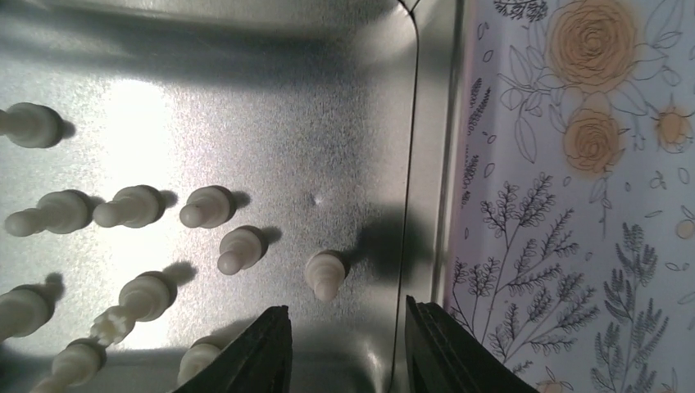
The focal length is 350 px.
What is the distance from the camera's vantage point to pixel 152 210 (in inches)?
5.19

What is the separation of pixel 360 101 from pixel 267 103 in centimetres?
3.6

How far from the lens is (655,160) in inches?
6.21

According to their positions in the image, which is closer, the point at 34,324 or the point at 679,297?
the point at 34,324

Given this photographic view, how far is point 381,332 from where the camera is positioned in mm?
151

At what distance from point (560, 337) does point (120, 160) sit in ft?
0.68

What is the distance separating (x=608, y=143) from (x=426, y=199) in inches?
3.45

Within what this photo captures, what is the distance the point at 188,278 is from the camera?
140 millimetres

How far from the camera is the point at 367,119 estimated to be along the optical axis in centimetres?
13.9

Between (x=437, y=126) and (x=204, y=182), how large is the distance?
94mm

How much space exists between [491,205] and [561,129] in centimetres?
4.5

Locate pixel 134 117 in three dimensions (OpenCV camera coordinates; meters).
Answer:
(-0.081, -0.031, 0.131)

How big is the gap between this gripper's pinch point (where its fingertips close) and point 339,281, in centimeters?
4.1

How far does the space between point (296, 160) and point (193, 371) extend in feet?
0.30

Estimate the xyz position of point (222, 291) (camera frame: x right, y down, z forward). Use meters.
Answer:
(-0.051, 0.037, 0.142)

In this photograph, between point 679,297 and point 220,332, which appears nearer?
point 220,332

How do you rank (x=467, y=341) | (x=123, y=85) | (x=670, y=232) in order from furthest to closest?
(x=670, y=232) → (x=123, y=85) → (x=467, y=341)

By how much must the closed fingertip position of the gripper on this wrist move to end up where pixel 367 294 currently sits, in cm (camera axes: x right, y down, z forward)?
(0.6, 0.6, 5.3)

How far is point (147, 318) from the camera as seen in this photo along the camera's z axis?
0.432 ft

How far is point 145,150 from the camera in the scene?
0.13m

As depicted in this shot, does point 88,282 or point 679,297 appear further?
point 679,297

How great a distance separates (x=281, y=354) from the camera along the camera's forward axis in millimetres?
84

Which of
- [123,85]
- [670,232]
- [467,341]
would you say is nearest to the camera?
[467,341]

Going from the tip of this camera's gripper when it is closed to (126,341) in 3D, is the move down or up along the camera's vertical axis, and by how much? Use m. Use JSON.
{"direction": "down", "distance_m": 0.024}

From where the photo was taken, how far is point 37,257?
0.13 m

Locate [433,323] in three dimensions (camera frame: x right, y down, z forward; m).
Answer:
(0.019, 0.028, 0.080)

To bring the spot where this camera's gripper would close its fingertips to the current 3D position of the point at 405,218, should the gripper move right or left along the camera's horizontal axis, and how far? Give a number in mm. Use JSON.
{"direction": "right", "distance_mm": 21}
